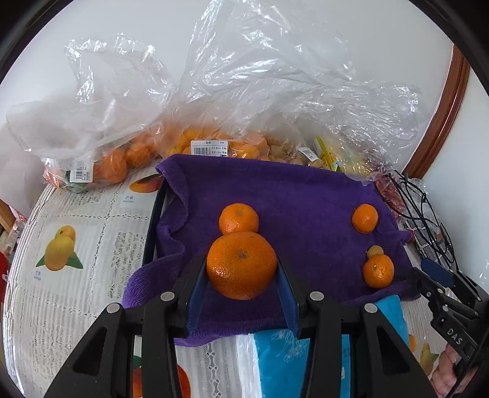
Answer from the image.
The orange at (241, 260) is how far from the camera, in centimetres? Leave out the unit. 9.7
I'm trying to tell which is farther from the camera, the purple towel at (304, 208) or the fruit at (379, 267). purple towel
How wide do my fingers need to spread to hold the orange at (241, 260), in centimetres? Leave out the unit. 3.9
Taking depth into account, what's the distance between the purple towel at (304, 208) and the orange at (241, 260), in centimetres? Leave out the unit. 18.4
